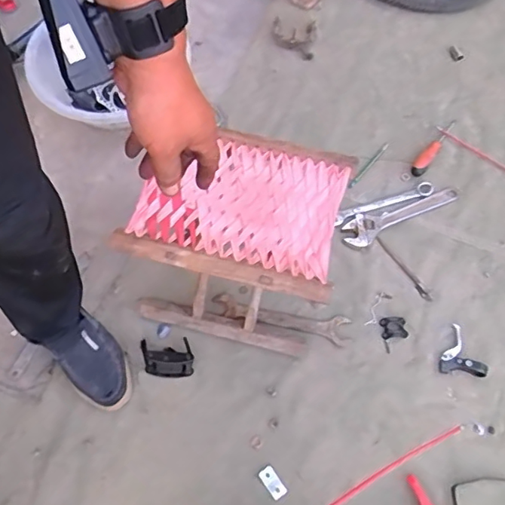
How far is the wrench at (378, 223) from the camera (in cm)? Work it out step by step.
Edges: (345, 244), (450, 188)
Actual span across the view ≈ 24.8 cm
Span in pixels = √((450 − 345)² + (244 − 188)²) = 119 px
Focal length ≈ 530 px
Depth = focal length × actual span / span in pixels = 530 × 24.8 / 119 = 110.5 cm
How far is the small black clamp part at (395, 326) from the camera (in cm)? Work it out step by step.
Edges: (381, 334), (408, 334)
Actual span across the view ≈ 5.3 cm
Span in pixels = 408 − 381 = 27 px
Depth = focal length × actual span / span in pixels = 530 × 5.3 / 27 = 104.0 cm
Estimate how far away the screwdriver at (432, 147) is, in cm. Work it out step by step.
Edges: (452, 121), (415, 176)
Actual span across the view ≈ 14.8 cm
Span in pixels = √((452 − 415)² + (176 − 121)²) = 66 px
Depth = focal length × actual span / span in pixels = 530 × 14.8 / 66 = 118.8 cm
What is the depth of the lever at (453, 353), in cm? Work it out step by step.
Edges: (454, 323), (454, 371)
Actual span across the view ≈ 8.8 cm
Span in pixels = 371 − 323 = 48 px
Depth = focal length × actual span / span in pixels = 530 × 8.8 / 48 = 97.2 cm
